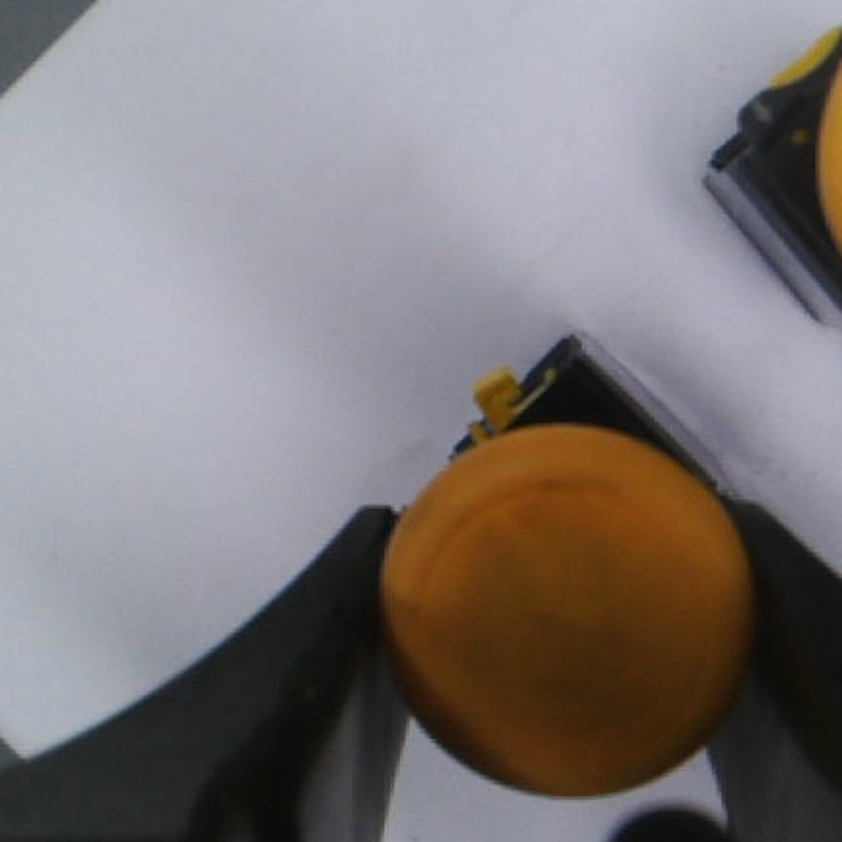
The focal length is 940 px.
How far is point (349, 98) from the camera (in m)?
0.163
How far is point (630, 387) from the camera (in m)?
0.142
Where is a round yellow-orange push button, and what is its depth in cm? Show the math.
Location: (567, 605)
Opposite edges: (418, 497), (716, 722)
Apparent size = sqrt((716 - 418)^2 + (722 - 497)^2) = 373 px
Physical size ≈ 3.8 cm
Distance from the camera = focal length * physical size / apparent size = 940 * 3.8 / 373 = 9.6 cm
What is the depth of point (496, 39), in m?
0.161
